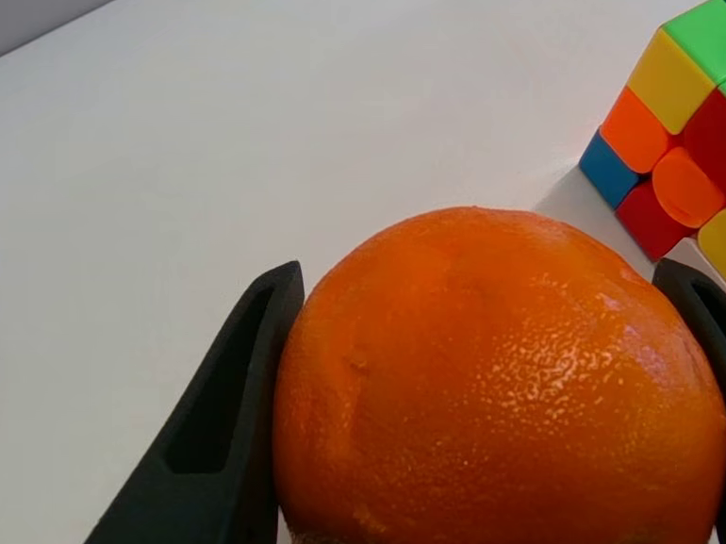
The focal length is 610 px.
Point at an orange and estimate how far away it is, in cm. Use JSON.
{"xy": [500, 442], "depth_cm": 6.9}
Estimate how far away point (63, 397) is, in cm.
14.6
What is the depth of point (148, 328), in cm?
15.3
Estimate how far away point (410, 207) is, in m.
0.173
